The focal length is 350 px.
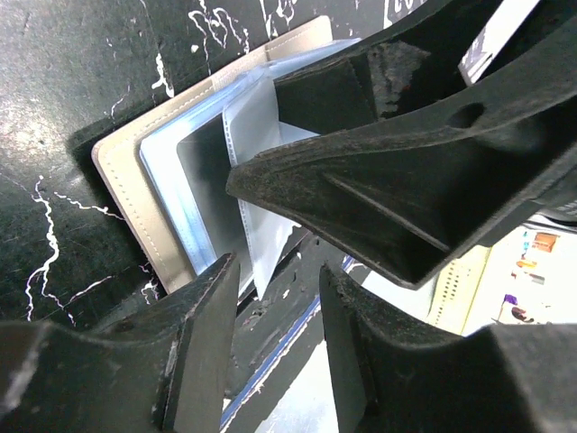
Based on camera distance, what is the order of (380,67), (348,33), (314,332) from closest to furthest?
(380,67)
(348,33)
(314,332)

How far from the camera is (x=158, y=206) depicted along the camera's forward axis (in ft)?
0.455

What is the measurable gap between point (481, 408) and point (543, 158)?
0.263ft

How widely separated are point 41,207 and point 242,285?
0.349 ft

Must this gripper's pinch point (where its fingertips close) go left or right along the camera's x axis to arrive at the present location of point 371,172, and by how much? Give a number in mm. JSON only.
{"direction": "right", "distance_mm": 30}

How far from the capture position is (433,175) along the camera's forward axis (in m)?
0.110

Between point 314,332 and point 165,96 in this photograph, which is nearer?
point 165,96

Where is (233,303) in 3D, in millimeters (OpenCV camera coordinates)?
(-18, 31, 130)

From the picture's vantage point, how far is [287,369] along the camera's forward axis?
285 millimetres

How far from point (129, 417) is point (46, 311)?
0.089 m

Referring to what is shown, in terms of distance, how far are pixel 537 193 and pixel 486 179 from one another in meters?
0.015

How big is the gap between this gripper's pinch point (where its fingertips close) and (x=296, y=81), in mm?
82

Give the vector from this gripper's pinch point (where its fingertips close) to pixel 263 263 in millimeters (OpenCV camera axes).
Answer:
(-7, 2, 18)

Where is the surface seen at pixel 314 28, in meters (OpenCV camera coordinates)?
(0.018, -0.107, 0.198)

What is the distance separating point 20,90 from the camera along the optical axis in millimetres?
98

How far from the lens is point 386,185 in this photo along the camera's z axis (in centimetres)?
11.5

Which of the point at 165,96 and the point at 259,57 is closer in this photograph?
the point at 165,96

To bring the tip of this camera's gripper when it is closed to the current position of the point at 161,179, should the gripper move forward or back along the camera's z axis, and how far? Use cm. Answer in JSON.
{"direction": "back", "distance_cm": 2.3}

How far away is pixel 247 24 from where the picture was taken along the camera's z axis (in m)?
0.159

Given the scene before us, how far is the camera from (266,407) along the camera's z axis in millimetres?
275

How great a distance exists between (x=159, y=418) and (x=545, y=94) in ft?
0.342

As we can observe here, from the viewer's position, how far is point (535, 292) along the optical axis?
9.083 ft

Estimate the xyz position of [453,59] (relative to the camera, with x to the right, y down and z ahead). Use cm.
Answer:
(7.2, -6.7, 14.8)

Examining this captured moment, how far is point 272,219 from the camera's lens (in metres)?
0.172

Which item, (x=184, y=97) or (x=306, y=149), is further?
(x=184, y=97)

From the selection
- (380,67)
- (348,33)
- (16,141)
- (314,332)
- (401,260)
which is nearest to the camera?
(16,141)

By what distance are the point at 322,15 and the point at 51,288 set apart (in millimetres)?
192
